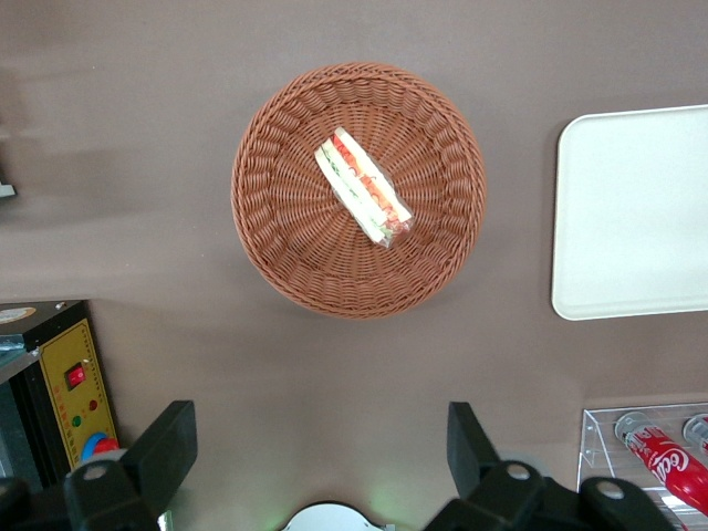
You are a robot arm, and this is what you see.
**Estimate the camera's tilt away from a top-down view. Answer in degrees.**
~15°

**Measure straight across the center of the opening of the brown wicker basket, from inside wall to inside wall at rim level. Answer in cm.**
~27 centimeters

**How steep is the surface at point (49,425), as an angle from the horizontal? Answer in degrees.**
~88°

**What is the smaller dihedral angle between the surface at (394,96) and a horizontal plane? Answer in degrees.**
~60°

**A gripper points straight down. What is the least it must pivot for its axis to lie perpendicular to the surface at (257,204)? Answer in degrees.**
~59°

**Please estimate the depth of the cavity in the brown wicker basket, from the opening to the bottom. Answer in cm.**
~4 centimeters

